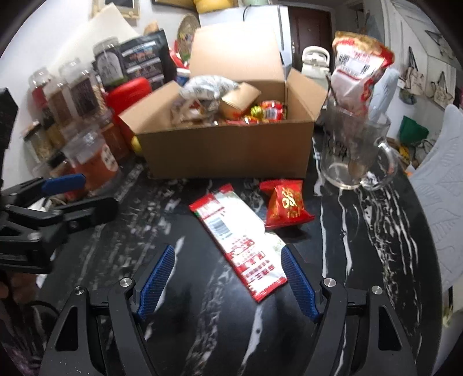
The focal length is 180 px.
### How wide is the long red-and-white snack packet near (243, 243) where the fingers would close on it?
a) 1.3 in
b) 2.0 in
b

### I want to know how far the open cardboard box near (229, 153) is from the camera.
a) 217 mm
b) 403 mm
a

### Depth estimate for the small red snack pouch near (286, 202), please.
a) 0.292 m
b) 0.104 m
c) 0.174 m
c

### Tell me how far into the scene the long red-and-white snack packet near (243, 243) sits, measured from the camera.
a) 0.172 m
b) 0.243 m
a

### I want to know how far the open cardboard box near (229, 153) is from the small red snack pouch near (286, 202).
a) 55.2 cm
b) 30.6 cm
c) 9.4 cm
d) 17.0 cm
c

